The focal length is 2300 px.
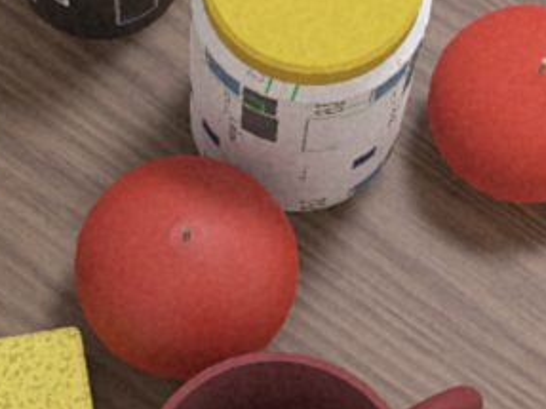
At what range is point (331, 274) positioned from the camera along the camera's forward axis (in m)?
0.867

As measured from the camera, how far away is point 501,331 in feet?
2.832

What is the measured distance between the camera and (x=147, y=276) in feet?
2.595

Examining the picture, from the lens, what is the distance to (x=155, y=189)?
80.2cm

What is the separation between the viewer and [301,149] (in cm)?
80.0

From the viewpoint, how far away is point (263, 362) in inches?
29.63

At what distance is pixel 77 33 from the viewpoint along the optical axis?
0.883 m

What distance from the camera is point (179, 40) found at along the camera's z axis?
0.893 m

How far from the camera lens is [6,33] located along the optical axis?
892mm
